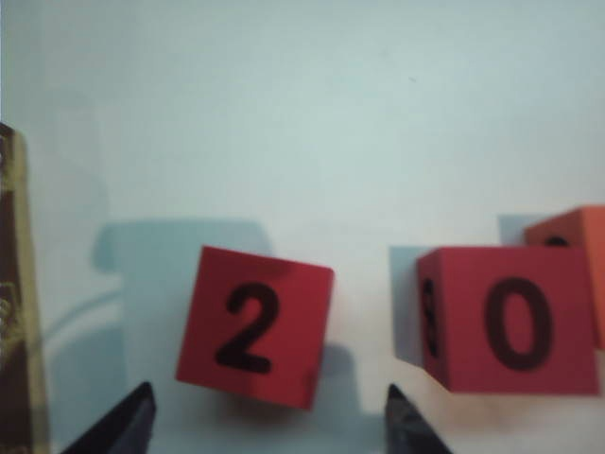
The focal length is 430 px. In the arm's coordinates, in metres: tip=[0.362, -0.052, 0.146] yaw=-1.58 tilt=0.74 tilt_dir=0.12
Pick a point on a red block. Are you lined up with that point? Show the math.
Red block: at (252, 342)
Going straight down, the gripper lands at: (303, 373)
Gap right in the picture ~ -0.018 m
Gap up in the picture ~ 0.010 m
Picture right, in the arm's axes = (cos(yaw), sin(yaw)) = (cos(-1.58), sin(-1.58)) = (-0.009, -1.000)
Picture up, in the arm's axes = (-sin(yaw), cos(yaw)) = (1.000, -0.009)
Move = gap right * picture right + gap up * picture up = -0.018 * (-0.009, -1.000) + 0.010 * (1.000, -0.009) = (0.010, 0.018) m
Goal = tip + move = (0.362, -0.052) + (0.010, 0.018) = (0.372, -0.034) m
Distance to move = sqrt(0.010**2 + 0.018**2) = 0.021 m
Lined up (within 0.02 m)? 0.021 >= 0.02, so no
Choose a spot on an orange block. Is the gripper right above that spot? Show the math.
Orange block: at (579, 227)
Going straight down, the gripper lands at: (303, 373)
Gap right in the picture ~ 0.099 m
Gap up in the picture ~ 0.055 m
Picture right, in the arm's axes = (cos(yaw), sin(yaw)) = (cos(-1.58), sin(-1.58)) = (-0.009, -1.000)
Picture up, in the arm's axes = (-sin(yaw), cos(yaw)) = (1.000, -0.009)
Move = gap right * picture right + gap up * picture up = 0.099 * (-0.009, -1.000) + 0.055 * (1.000, -0.009) = (0.054, -0.099) m
Goal = tip + move = (0.362, -0.052) + (0.054, -0.099) = (0.416, -0.151) m
Distance to move = sqrt(0.054**2 + (-0.099)**2) = 0.113 m
Lined up (within 0.02 m)? 0.113 >= 0.02, so no
